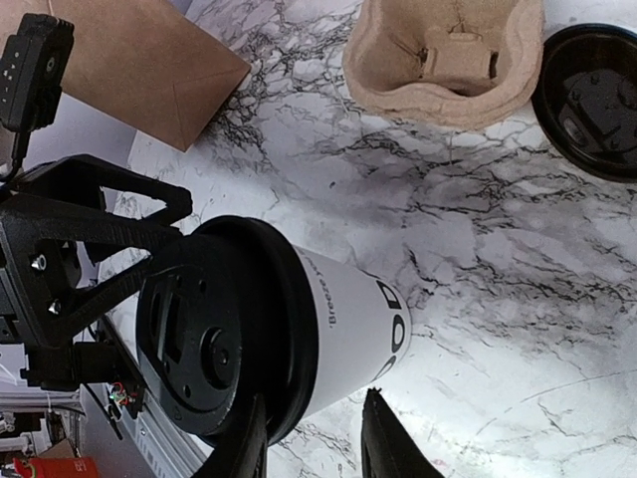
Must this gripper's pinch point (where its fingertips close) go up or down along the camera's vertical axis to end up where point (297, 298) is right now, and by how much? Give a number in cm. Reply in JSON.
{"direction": "up", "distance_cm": 3.4}

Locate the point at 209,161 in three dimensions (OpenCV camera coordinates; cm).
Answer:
(-10.6, -7.8, 34.5)

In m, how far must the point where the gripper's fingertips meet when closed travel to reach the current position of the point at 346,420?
0.125

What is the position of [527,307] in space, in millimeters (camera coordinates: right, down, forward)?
(108, 35, 145)

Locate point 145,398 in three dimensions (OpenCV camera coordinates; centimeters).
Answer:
(-21.0, 20.7, 37.1)

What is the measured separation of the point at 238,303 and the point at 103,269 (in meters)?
0.558

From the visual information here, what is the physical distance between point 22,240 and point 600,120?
0.265 metres

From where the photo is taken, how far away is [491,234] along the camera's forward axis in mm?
164

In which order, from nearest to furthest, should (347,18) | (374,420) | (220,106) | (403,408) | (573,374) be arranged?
(374,420)
(573,374)
(403,408)
(347,18)
(220,106)

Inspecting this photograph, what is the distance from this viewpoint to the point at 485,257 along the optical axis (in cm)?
16.4

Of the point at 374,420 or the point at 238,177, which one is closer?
the point at 374,420

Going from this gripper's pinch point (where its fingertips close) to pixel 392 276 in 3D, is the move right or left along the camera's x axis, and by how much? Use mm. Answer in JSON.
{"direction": "right", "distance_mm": 47}

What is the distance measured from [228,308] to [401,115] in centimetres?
12.0

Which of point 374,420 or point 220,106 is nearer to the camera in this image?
point 374,420

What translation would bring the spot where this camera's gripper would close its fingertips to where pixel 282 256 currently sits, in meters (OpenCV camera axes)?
(-0.010, -0.046, 0.009)

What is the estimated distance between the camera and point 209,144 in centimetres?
35.0

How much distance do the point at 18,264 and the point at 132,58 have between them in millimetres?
238

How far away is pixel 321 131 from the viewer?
250 mm

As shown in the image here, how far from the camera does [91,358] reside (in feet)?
1.276

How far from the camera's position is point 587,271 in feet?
0.419

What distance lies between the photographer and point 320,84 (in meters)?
0.260

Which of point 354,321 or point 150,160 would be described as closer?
point 354,321

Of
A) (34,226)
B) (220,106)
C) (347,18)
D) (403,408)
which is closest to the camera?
(34,226)

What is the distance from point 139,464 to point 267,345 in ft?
1.528

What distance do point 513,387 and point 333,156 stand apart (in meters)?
0.186

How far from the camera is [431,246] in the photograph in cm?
18.4

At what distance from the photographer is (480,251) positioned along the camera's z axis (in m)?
0.166
